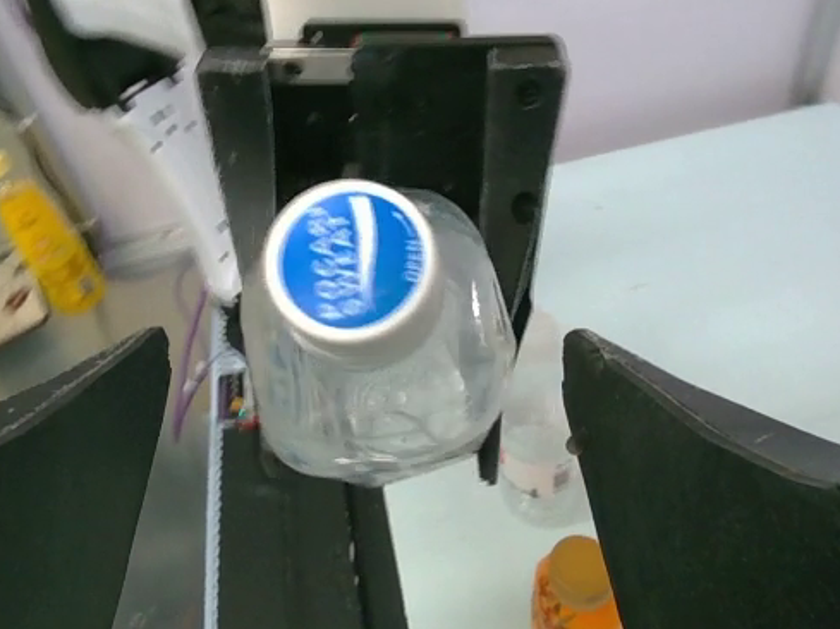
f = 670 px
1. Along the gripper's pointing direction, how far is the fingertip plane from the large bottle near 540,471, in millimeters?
approximately 109 millimeters
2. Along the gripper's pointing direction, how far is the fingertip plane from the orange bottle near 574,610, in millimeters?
approximately 13 millimeters
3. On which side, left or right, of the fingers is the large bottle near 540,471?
right
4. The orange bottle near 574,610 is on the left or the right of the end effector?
right
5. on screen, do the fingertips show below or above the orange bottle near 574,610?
above
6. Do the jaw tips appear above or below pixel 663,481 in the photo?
above
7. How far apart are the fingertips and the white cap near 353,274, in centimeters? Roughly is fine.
approximately 3 centimeters
